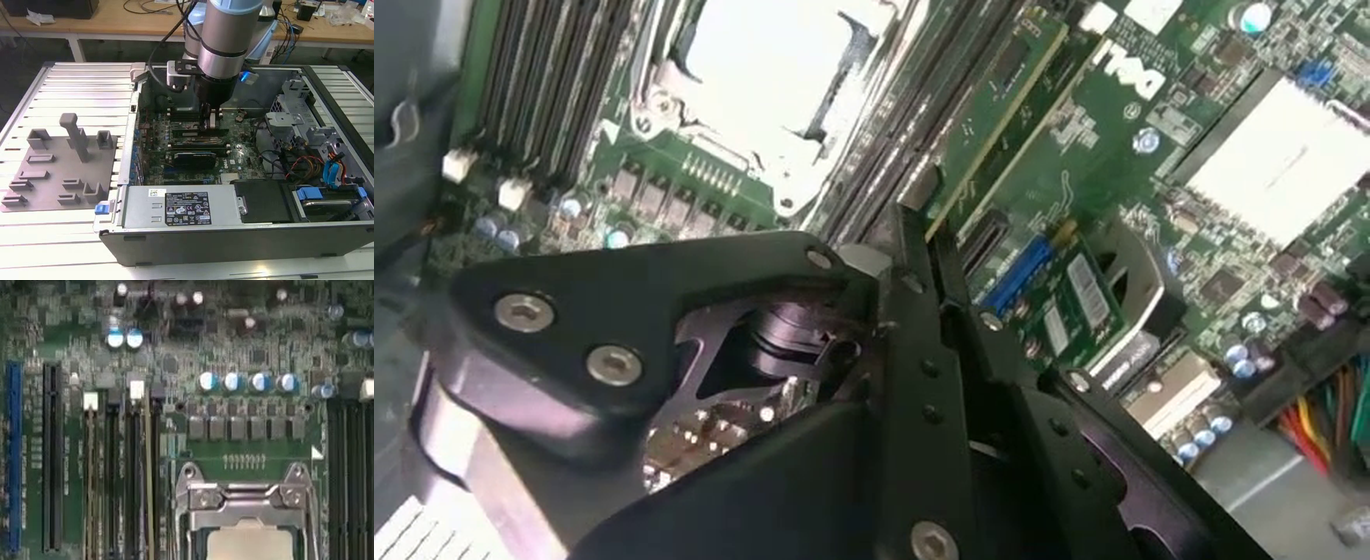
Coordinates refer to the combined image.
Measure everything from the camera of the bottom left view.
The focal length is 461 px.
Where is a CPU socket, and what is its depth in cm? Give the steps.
Pixel: (250, 554)
Endpoints: (179, 545), (318, 545)
Span in the image = 318 - 179 = 139 px
Physical span ~ 7.0 cm
Depth = focal length * physical span / span in the image = 461 * 7.0 / 139 = 23.2 cm
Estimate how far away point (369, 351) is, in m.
0.238
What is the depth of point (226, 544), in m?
0.223
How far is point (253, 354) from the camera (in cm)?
23.2
